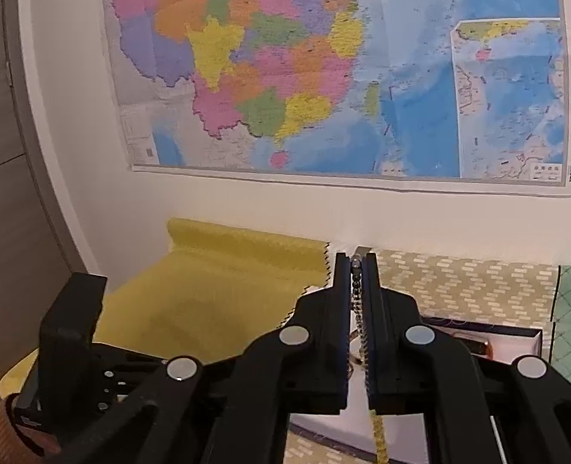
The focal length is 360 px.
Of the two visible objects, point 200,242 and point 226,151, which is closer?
point 226,151

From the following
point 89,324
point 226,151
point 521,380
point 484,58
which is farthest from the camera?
point 226,151

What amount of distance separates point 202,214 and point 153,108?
0.251 metres

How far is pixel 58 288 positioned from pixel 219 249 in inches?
47.34

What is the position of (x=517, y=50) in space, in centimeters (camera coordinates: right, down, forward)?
(24.3, -19.0, 28.9)

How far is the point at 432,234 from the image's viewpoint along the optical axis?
1.533 ft

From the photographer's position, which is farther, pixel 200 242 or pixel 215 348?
pixel 200 242

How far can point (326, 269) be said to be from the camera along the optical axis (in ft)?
1.886

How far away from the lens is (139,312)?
0.579 metres

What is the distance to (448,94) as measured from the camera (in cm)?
36.3

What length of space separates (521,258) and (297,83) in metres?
0.393

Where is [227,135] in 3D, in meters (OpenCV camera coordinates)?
(-0.103, -0.164, 0.607)

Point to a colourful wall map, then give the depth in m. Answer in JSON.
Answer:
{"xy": [332, 7], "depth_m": 0.386}

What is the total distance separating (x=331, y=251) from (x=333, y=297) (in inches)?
18.35

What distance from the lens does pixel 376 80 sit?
40.5 cm

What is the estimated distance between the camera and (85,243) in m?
1.498

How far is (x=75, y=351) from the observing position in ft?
0.589

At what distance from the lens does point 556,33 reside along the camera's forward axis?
0.253 meters
